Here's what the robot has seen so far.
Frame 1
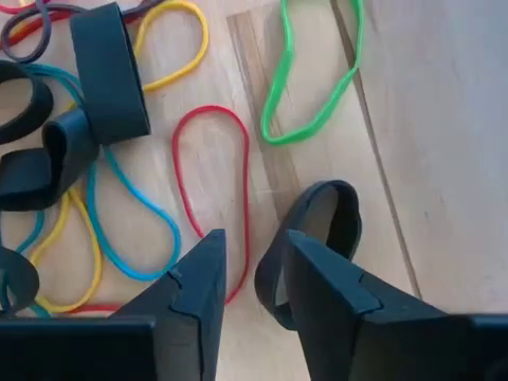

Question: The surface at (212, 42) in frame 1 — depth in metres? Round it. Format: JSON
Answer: {"answer_m": 0.14}

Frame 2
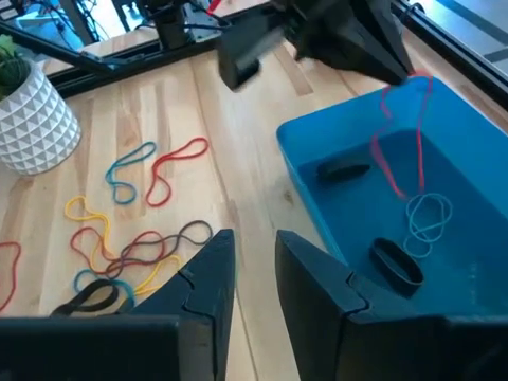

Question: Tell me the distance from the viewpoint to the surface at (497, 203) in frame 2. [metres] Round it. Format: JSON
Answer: {"answer_m": 0.35}

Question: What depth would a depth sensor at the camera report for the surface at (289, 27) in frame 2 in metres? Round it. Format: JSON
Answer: {"answer_m": 0.24}

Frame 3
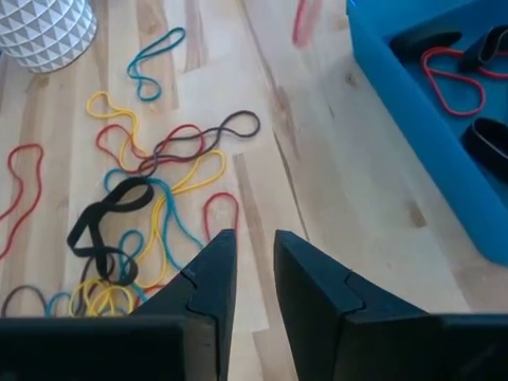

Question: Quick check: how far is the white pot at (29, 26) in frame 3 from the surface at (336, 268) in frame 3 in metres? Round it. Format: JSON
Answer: {"answer_m": 0.47}

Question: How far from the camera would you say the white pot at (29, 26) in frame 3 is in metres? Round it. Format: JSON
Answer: {"answer_m": 0.39}

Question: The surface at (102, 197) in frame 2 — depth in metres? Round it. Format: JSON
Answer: {"answer_m": 0.45}

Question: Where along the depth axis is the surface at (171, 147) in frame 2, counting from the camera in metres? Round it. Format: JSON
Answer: {"answer_m": 0.49}

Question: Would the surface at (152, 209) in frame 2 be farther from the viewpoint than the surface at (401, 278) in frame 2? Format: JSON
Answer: {"answer": true}

